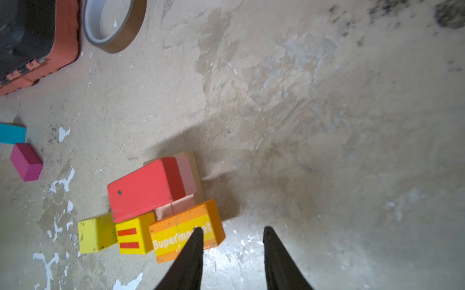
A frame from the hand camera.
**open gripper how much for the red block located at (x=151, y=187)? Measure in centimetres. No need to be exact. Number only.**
3

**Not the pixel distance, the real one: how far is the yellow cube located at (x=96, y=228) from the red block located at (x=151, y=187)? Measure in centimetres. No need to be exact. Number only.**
10

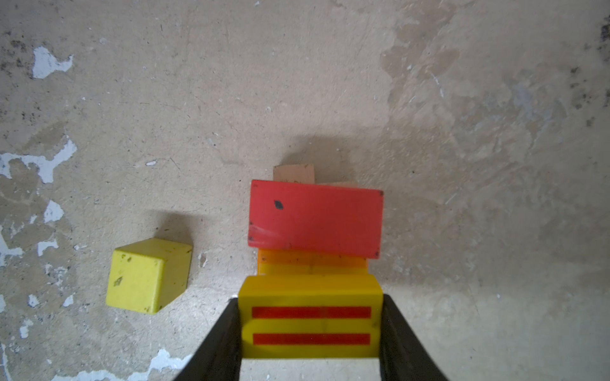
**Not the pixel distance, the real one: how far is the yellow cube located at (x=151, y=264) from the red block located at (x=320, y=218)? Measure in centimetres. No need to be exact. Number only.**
10

